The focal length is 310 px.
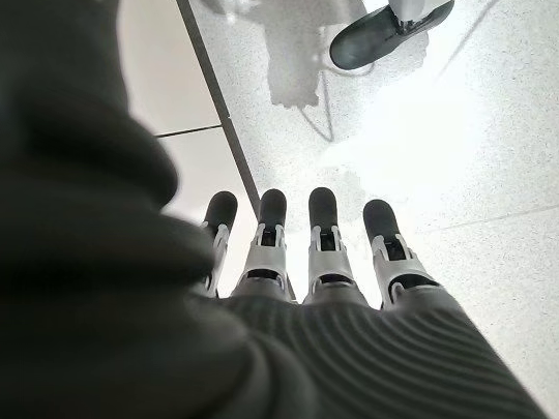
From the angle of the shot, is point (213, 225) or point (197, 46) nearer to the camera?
point (213, 225)

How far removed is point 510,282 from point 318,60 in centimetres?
48.0

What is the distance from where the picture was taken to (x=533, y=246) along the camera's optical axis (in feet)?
1.628

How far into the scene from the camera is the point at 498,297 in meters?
0.528

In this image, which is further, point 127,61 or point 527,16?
point 527,16

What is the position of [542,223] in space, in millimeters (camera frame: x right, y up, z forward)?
(408, -22, 485)

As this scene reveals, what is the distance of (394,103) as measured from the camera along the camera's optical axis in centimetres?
47.7

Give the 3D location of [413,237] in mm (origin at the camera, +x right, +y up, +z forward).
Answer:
(226, -47, 527)

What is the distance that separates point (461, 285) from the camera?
536 mm

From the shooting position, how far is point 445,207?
50.6 centimetres

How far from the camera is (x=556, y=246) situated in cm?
48.9

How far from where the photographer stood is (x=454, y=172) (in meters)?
0.489

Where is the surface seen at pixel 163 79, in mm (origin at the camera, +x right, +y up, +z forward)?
(-137, 154, 358)

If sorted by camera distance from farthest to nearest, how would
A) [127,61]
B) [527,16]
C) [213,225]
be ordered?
[527,16] → [127,61] → [213,225]

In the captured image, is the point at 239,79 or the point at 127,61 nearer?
the point at 127,61

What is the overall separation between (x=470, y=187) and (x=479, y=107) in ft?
0.399

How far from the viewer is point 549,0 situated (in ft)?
1.313

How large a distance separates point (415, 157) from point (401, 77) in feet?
0.410

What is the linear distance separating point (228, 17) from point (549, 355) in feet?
2.525

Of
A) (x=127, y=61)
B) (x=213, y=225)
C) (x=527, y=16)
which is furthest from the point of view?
(x=527, y=16)

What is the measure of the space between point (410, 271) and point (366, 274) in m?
0.474

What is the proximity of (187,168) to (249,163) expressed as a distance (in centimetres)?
17.8

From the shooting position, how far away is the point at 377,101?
1.576 feet
